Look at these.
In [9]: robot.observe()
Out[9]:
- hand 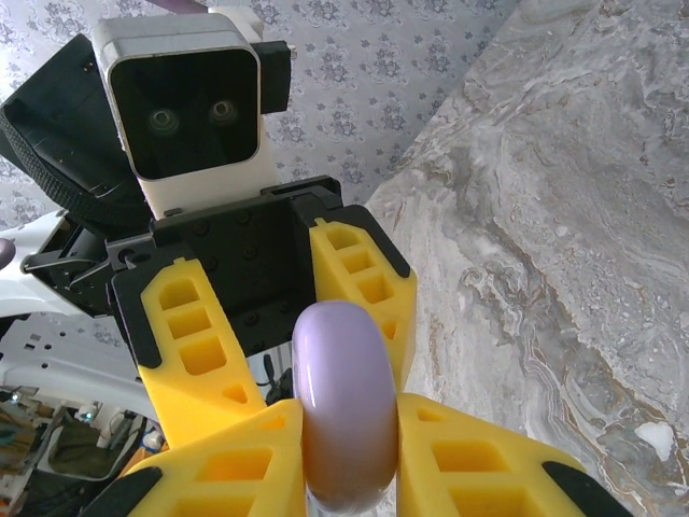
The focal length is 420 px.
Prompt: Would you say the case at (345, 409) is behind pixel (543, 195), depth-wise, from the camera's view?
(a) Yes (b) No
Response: b

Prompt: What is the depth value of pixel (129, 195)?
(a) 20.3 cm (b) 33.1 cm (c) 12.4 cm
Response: a

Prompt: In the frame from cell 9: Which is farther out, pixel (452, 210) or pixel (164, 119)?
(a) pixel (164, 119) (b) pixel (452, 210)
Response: b

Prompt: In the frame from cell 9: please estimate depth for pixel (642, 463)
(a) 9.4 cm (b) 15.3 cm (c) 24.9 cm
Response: c

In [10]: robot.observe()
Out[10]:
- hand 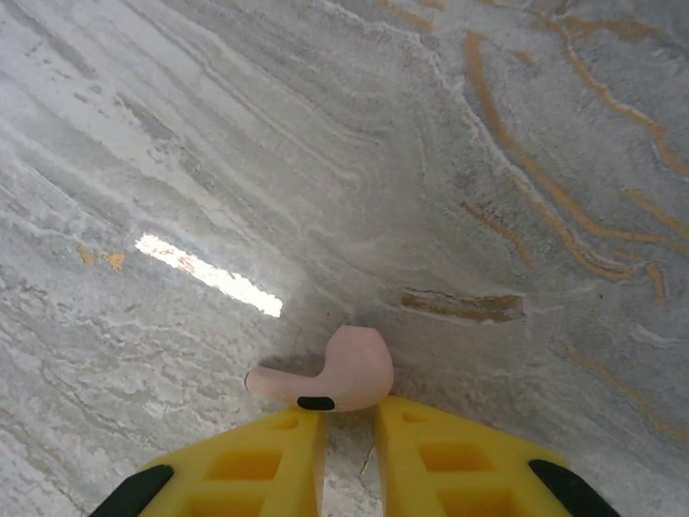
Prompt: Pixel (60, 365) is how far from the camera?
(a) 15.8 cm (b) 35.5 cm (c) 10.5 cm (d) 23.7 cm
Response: c

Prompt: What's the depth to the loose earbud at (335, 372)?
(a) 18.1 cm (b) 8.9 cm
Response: b

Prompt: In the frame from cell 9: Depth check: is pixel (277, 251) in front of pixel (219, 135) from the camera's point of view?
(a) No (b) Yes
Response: a

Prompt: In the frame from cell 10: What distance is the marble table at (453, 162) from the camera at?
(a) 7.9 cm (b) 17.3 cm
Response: a

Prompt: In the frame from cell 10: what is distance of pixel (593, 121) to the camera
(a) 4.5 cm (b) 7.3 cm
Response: b

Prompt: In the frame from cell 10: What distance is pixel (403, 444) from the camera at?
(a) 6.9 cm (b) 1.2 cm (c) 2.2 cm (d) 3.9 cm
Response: a

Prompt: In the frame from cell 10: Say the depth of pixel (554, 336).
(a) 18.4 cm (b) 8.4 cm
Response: b

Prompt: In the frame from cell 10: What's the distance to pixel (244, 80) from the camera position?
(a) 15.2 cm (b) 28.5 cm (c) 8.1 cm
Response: c

